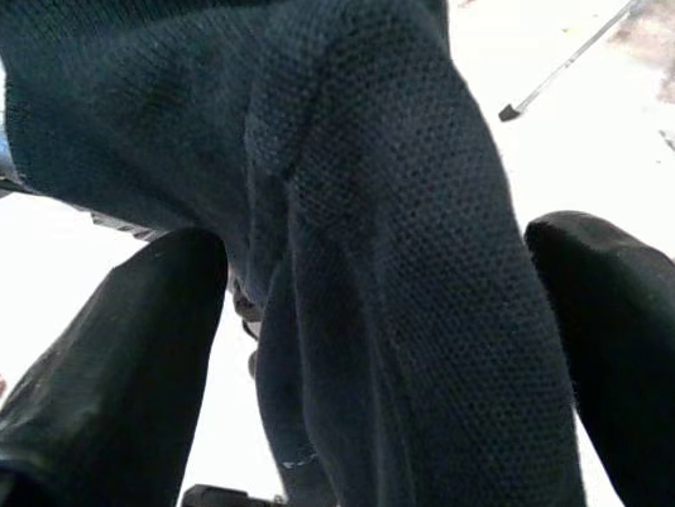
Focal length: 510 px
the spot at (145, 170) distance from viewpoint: 9 centimetres
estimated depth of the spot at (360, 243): 6 centimetres
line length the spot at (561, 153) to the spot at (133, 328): 100 centimetres
